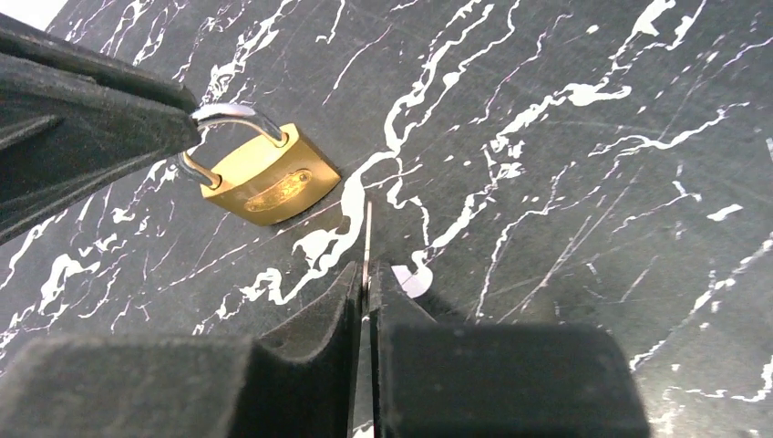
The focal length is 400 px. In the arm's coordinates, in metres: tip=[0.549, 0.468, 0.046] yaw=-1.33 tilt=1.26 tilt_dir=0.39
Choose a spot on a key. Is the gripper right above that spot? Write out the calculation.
Key: at (367, 234)
Where the gripper would land: (386, 279)
Offset right in the image: about -0.008 m
Offset up in the image: about 0.021 m
Image right, in the arm's axes = (cos(yaw), sin(yaw)) = (cos(-1.33), sin(-1.33)) = (0.238, -0.971)
Image up, in the arm's axes = (-sin(yaw), cos(yaw)) = (0.971, 0.238)
Move = offset right * image right + offset up * image up = -0.008 * (0.238, -0.971) + 0.021 * (0.971, 0.238) = (0.018, 0.013) m
New position = tip + move = (0.549, 0.468) + (0.018, 0.013) = (0.567, 0.481) m
Length of the move = sqrt(0.018^2 + 0.013^2) = 0.022 m
Lined up (within 0.02 m)? 0.022 >= 0.02, so no
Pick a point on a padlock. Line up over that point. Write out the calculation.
Padlock: at (269, 181)
Where the gripper would land: (386, 279)
Offset right in the image: about -0.038 m
Offset up in the image: about 0.038 m
Image right, in the arm's axes = (cos(yaw), sin(yaw)) = (cos(-1.33), sin(-1.33)) = (0.238, -0.971)
Image up, in the arm's axes = (-sin(yaw), cos(yaw)) = (0.971, 0.238)
Move = offset right * image right + offset up * image up = -0.038 * (0.238, -0.971) + 0.038 * (0.971, 0.238) = (0.028, 0.046) m
New position = tip + move = (0.549, 0.468) + (0.028, 0.046) = (0.577, 0.514) m
Length of the move = sqrt(0.028^2 + 0.046^2) = 0.054 m
Lined up before moving (within 0.02 m)? 0.054 >= 0.02, so no
